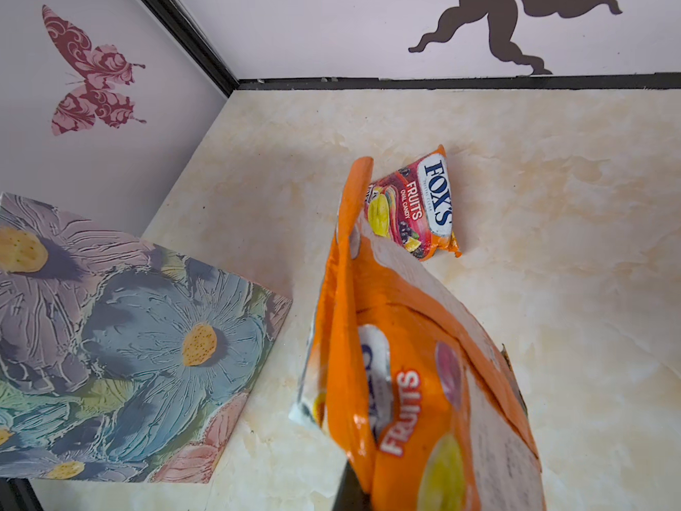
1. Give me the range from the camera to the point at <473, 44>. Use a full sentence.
From the viewpoint of this photo, the point at <473, 44> is 0.442m away.
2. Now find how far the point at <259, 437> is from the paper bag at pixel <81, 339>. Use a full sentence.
The segment joining the paper bag at pixel <81, 339> and the point at <259, 437> has a length of 0.210m.
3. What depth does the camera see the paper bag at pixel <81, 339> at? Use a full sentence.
From the lens, the paper bag at pixel <81, 339> is about 0.248m away.
